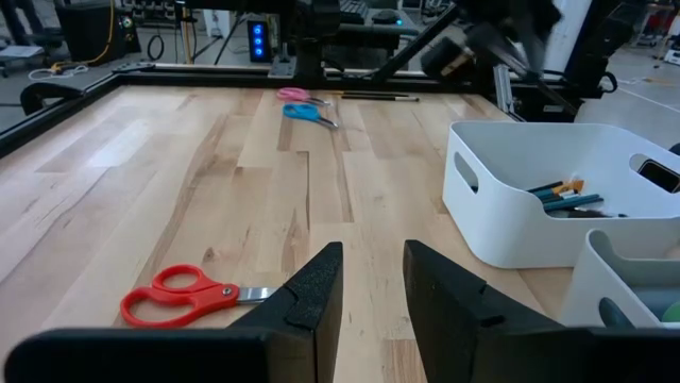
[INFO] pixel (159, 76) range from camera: 681 mm.
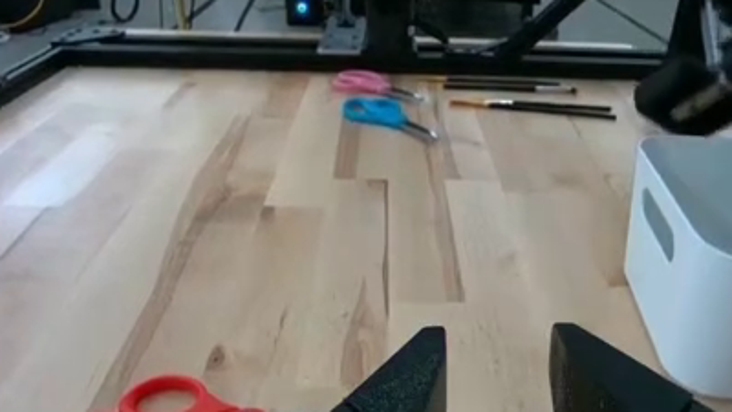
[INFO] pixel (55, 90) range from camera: 642 mm.
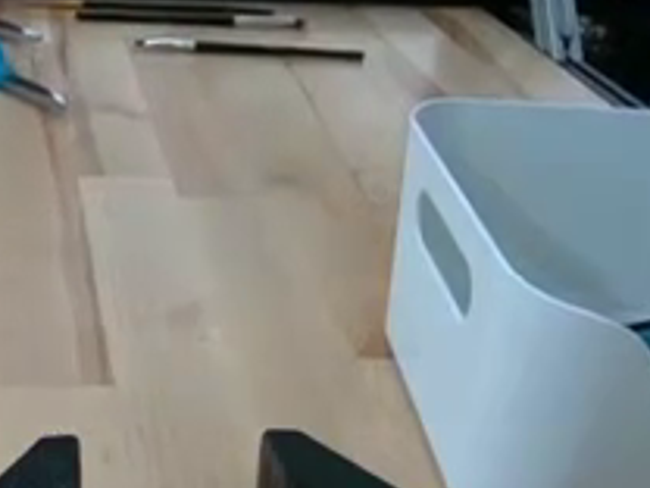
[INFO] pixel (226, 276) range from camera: 398 mm.
